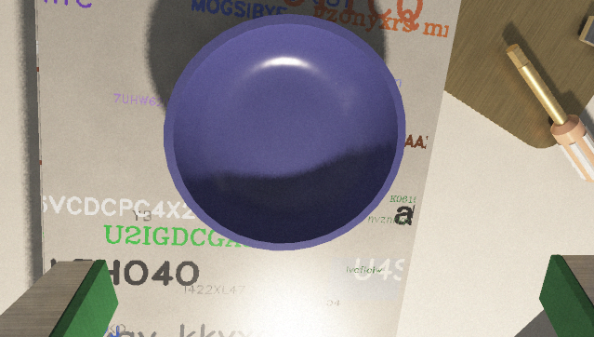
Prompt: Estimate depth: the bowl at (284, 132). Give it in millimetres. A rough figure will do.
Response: 191 millimeters

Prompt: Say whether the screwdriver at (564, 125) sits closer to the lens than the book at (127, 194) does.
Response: no

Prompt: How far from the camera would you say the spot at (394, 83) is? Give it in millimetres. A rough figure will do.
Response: 171 millimeters

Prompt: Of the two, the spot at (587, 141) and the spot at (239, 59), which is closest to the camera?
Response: the spot at (239, 59)

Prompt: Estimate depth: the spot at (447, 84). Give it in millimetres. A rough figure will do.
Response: 233 millimeters

